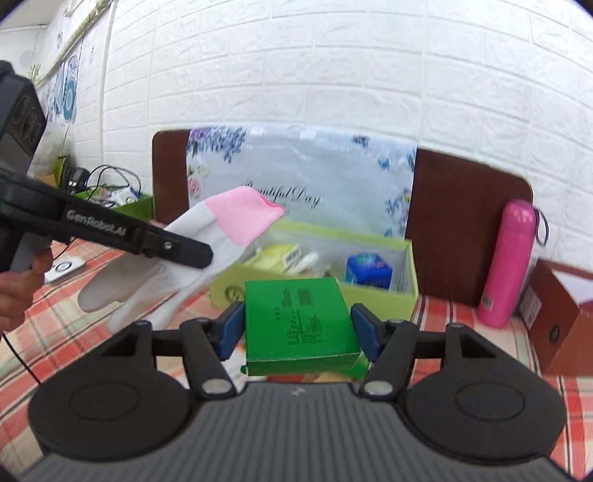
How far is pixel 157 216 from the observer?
2.346 feet

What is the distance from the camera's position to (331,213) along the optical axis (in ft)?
1.572

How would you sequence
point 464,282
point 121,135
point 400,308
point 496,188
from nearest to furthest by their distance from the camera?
1. point 400,308
2. point 496,188
3. point 464,282
4. point 121,135

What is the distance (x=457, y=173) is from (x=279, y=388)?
0.423 meters

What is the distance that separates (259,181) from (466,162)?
37.3 centimetres

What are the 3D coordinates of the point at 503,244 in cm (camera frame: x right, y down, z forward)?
(30.7, 0.7, 32.5)

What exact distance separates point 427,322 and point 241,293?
0.905 feet

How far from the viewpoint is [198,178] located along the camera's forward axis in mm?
587

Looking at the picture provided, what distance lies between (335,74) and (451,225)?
0.321m

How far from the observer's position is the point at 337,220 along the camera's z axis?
18.86 inches

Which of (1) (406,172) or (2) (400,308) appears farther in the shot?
(1) (406,172)

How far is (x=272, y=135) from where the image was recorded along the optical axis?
483 mm

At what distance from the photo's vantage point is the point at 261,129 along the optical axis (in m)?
0.494

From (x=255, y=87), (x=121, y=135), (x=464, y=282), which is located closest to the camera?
(x=464, y=282)

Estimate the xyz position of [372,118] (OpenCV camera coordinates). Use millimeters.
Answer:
(126, -204, 419)

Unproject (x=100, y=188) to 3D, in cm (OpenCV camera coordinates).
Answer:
(-66.9, -17.5, 75.2)

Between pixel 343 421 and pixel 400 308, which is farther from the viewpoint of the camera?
pixel 400 308

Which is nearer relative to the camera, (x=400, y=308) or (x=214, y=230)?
(x=214, y=230)

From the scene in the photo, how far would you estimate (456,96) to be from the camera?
13.52 inches

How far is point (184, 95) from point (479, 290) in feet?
2.488

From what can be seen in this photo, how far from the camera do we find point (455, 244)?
0.400 metres

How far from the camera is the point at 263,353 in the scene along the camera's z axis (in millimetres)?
116

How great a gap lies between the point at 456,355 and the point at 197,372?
0.073m
